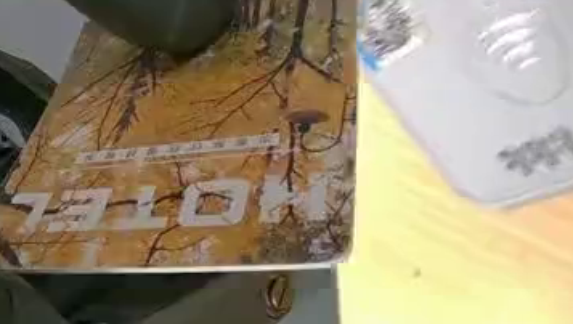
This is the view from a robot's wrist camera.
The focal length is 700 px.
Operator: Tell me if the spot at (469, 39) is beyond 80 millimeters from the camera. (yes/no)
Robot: yes
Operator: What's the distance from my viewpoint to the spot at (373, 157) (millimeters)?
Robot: 280 millimeters
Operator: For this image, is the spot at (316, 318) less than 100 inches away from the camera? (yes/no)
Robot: yes
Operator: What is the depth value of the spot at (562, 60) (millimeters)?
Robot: 173 millimeters
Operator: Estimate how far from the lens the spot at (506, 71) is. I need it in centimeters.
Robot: 18.5 centimeters
